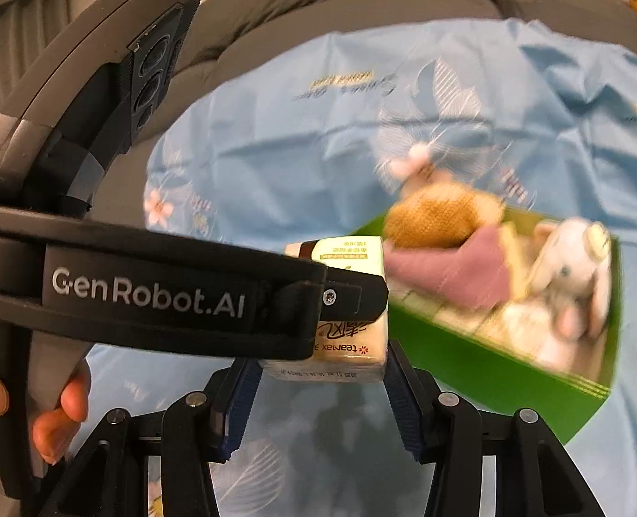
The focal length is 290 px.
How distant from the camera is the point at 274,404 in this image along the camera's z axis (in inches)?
8.74

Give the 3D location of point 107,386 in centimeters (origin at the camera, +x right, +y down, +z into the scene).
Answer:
(-29.1, 17.1, 28.2)

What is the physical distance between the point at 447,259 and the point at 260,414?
200 mm

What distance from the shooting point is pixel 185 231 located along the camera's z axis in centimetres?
60.4

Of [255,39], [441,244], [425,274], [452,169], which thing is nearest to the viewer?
[425,274]

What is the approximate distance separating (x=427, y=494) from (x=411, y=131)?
383 mm

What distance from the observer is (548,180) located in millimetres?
300

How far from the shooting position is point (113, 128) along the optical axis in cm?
6.9

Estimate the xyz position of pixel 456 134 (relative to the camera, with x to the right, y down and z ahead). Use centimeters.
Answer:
(17.3, -15.9, 30.5)

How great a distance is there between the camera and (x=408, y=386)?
8.1 centimetres

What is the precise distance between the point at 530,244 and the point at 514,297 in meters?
0.128

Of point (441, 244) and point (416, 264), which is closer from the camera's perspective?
point (416, 264)

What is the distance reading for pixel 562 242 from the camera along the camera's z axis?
0.548 ft

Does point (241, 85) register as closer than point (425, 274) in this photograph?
No

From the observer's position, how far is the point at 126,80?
56 mm

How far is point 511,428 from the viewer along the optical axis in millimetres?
58

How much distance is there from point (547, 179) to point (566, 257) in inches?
8.63

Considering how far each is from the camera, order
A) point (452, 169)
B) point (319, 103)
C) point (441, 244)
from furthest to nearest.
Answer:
1. point (319, 103)
2. point (452, 169)
3. point (441, 244)

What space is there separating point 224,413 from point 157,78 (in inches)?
4.71

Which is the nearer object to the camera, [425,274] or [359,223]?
[425,274]

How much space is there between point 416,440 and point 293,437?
15.8 centimetres

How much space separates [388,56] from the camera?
0.333 m

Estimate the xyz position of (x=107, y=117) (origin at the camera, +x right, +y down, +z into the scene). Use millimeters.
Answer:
(-62, -42, 59)
